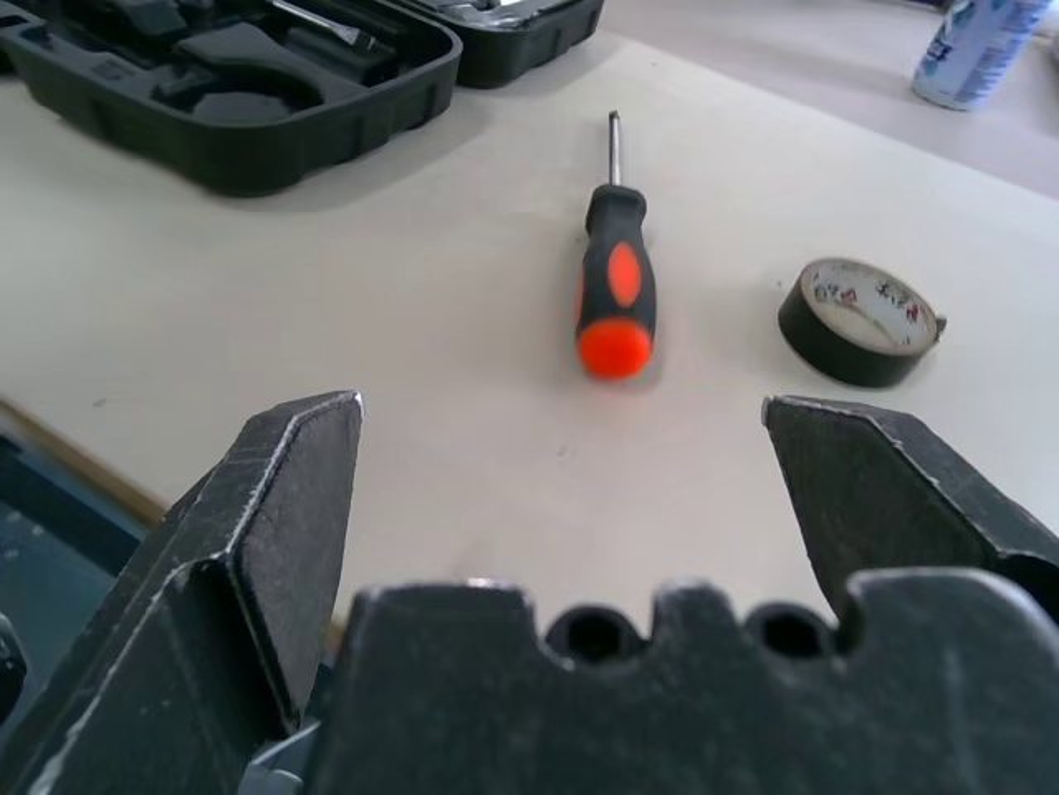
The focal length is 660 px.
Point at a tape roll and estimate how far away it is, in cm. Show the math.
Location: (854, 322)
Edge pixels: (795, 286), (918, 360)
Span in the image = sqrt((918 - 795)^2 + (360 - 286)^2) = 144 px
True span ≈ 4.8 cm
Distance = focal length * true span / span in the image = 660 * 4.8 / 144 = 22.0 cm
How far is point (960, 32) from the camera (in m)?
0.40
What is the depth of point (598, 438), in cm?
19.3
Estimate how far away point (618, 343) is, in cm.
19.9
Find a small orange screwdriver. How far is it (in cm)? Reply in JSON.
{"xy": [619, 305], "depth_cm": 20.2}
